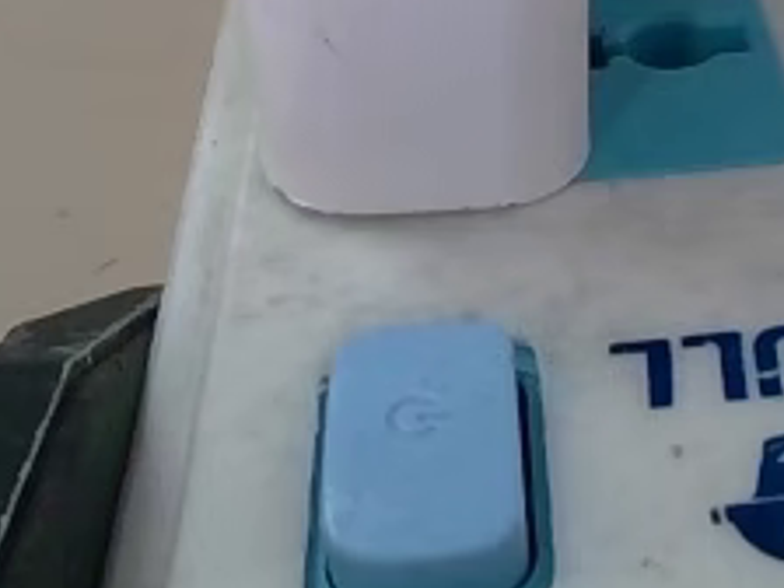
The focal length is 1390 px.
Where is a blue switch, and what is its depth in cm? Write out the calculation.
Position in the image: (421, 460)
Endpoints: (319, 476), (521, 462)
Apparent size = sqrt((521 - 319)^2 + (476 - 462)^2) = 202 px
True size: about 1.1 cm
Distance from the camera = focal length * true size / apparent size = 1390 * 1.1 / 202 = 7.6 cm
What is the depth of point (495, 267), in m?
0.085
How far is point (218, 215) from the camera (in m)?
0.095
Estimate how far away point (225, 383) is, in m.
0.082
